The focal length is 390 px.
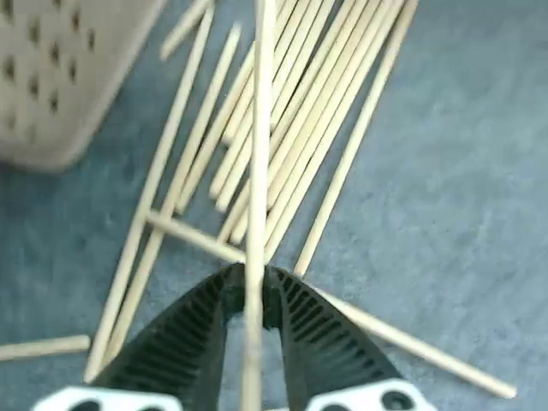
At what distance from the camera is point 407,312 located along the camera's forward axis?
0.192 metres

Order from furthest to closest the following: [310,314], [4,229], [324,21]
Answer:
[324,21], [4,229], [310,314]

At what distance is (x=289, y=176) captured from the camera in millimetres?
200

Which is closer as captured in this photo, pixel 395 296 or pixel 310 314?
pixel 310 314

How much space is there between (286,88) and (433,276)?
125 mm

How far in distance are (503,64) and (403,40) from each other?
6.2 cm

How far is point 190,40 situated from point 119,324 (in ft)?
0.489

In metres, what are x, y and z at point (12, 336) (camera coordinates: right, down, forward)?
(-0.120, 0.058, 0.170)

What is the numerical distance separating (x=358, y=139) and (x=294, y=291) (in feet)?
0.379

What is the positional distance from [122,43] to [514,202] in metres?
0.221

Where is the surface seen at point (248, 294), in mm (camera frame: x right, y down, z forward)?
(-11, 29, 125)

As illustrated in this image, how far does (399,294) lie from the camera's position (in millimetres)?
193

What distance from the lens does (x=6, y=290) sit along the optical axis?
0.173m

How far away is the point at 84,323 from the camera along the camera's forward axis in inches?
6.87

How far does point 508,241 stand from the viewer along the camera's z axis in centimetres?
20.5

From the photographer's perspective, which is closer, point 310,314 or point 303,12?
point 310,314

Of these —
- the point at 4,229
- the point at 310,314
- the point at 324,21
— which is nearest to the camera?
the point at 310,314

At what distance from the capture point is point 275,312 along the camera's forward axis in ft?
0.382

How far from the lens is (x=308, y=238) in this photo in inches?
7.54

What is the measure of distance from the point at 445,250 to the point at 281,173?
0.094m

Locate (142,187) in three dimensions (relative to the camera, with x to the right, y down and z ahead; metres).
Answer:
(-0.069, -0.009, 0.189)

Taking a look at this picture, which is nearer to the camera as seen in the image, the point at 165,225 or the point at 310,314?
the point at 310,314

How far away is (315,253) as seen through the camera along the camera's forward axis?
0.192 meters
